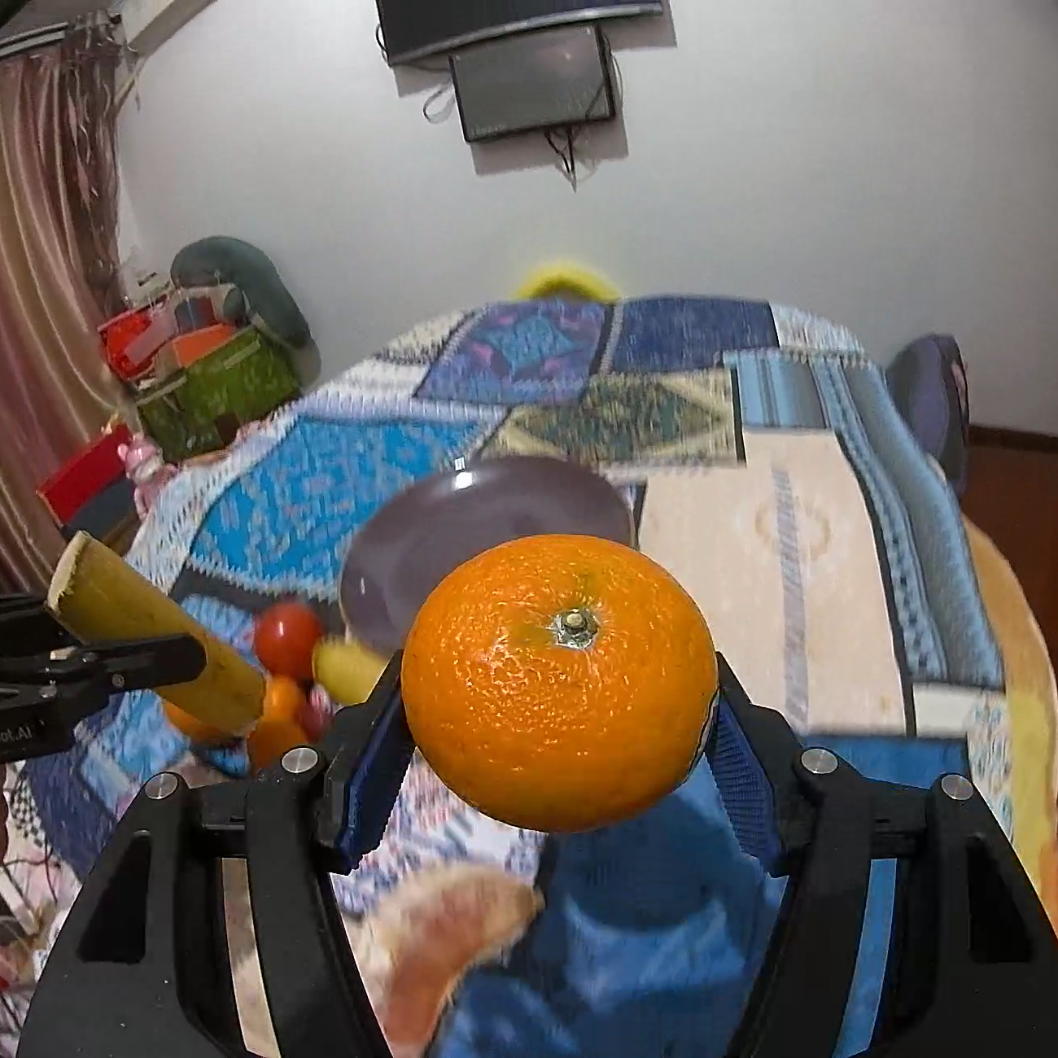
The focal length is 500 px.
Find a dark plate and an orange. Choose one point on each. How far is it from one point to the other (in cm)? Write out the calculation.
Dark plate: pixel (449, 516), depth ≈ 36.3 cm
Orange: pixel (562, 677), depth ≈ 7.9 cm
Gap across the image ≈ 8.7 cm
Depth gap = 36.3 - 7.9 = 28.4 cm
Straight-line distance = √(gap across the image² + depth gap²) = √(8.7² + 28.4²) = 29.7 cm
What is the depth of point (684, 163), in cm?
98.8
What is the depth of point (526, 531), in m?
0.341
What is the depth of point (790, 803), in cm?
6.4
